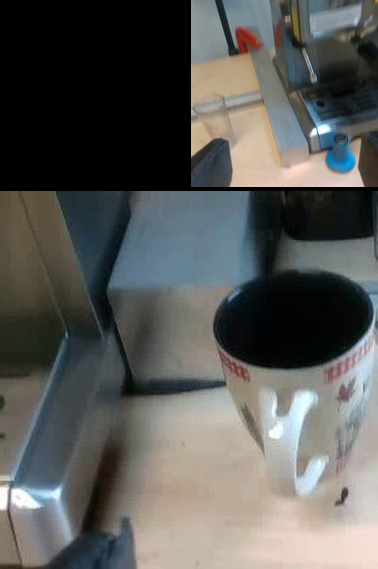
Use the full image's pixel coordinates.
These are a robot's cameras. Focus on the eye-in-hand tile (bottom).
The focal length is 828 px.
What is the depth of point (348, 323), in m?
0.442
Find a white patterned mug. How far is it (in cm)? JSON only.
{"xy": [295, 372], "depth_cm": 39.5}
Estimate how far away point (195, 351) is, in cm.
51.5
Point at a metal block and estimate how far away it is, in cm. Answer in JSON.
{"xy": [193, 229], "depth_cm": 52.8}
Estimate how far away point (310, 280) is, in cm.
44.4
